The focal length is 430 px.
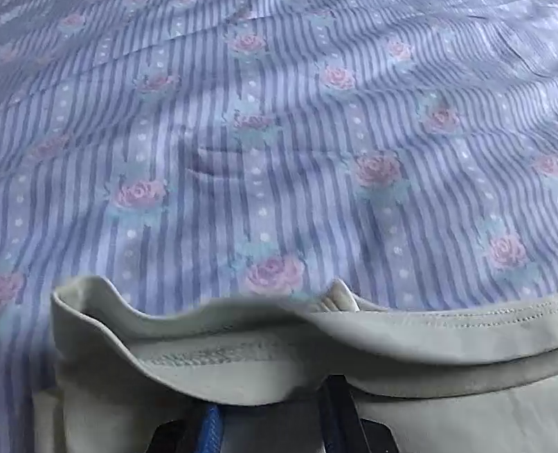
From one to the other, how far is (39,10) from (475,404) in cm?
49.5

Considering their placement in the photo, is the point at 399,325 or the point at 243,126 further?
the point at 243,126

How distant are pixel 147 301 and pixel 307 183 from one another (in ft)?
0.271

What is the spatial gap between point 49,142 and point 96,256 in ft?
0.266

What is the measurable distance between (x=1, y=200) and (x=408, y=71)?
24.1 cm

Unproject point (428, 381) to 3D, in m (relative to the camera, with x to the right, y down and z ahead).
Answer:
(0.046, 0.046, 0.116)

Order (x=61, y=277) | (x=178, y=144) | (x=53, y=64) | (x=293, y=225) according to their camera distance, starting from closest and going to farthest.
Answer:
(x=61, y=277)
(x=293, y=225)
(x=178, y=144)
(x=53, y=64)

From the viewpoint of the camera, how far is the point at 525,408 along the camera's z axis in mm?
114

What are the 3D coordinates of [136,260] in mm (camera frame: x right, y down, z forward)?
(-52, 12, 150)

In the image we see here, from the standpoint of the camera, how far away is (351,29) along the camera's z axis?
28.8 cm

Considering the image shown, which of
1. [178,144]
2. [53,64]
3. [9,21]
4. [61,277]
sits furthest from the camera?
[9,21]

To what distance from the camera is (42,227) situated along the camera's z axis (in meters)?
0.154

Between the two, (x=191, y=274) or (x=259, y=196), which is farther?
(x=259, y=196)

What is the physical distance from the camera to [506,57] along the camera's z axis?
0.299 metres

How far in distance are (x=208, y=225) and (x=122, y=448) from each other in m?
0.089

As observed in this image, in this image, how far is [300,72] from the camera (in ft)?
0.771

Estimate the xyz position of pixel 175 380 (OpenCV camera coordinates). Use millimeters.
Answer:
(-28, 41, 105)

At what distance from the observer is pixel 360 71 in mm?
243

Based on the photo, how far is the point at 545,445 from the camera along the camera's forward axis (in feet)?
0.349

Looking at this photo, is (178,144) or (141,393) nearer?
(141,393)

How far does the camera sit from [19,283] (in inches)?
5.35

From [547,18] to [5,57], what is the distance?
674mm

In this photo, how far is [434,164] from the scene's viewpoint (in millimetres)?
192
